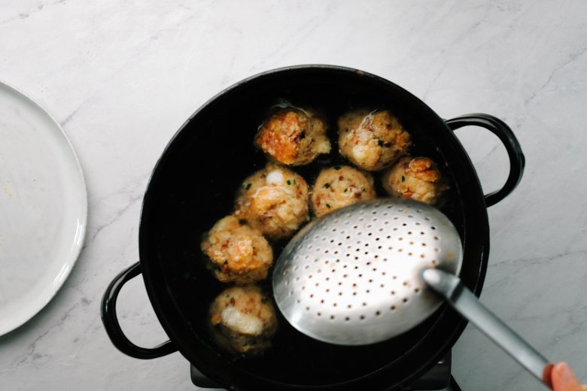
What's the browned dumpling at pixel (x=273, y=201)'s width, in cm? Leave out the unit.
Answer: 6.1
Give your best guess for how wide the stainless steel utensil is. Answer in cm. Leave out the unit.
Answer: 10.5
Say which is more distant from the camera: the black cooking pan or the stainless steel utensil.
Answer: black cooking pan
check: width of the black cooking pan < 60 centimeters?
Answer: yes
Please report the distance between the lens and the browned dumpling at pixel (x=273, y=201). Answer in cm. Leave out the unit.
Answer: 63.0
Out of the metal spoon handle at pixel (x=488, y=322) and the black stove top, which one is the farther away?
Answer: black stove top
